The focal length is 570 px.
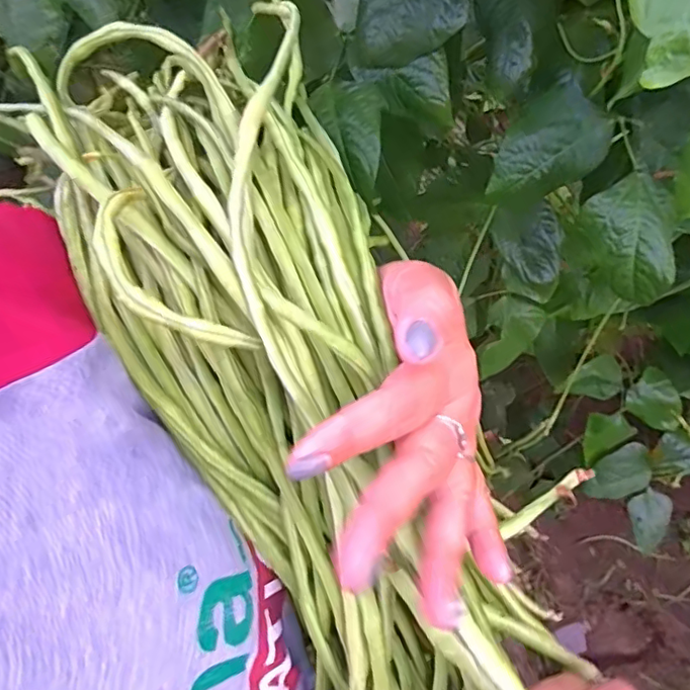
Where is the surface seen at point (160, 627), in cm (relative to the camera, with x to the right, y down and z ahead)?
(-7.0, 11.1, 24.8)

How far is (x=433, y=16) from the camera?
374 millimetres

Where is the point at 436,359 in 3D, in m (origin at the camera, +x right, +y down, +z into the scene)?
(0.039, 0.005, 0.230)

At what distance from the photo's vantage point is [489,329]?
670 mm

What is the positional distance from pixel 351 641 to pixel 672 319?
0.491 m

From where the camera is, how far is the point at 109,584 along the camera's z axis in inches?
9.20

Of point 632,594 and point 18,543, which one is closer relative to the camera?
point 18,543

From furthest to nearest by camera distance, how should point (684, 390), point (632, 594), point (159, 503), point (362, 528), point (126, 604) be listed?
point (632, 594), point (684, 390), point (159, 503), point (126, 604), point (362, 528)

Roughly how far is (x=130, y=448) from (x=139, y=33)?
18.6cm

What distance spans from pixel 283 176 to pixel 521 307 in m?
0.435

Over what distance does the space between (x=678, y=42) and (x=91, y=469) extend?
292mm

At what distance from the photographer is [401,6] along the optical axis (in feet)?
1.228

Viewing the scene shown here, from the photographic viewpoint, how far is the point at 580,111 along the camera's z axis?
1.270 ft

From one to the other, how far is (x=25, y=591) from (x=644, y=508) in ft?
2.586

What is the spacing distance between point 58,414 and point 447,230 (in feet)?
1.630

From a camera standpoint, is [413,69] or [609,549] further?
[609,549]

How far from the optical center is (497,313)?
663mm

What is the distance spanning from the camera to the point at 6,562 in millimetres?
212

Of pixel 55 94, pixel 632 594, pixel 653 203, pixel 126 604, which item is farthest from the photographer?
pixel 632 594

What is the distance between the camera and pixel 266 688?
0.306 metres

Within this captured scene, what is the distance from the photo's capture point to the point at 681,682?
110.3 centimetres

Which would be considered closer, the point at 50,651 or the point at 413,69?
the point at 50,651

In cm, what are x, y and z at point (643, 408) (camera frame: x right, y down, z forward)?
(41.5, 8.6, 75.0)
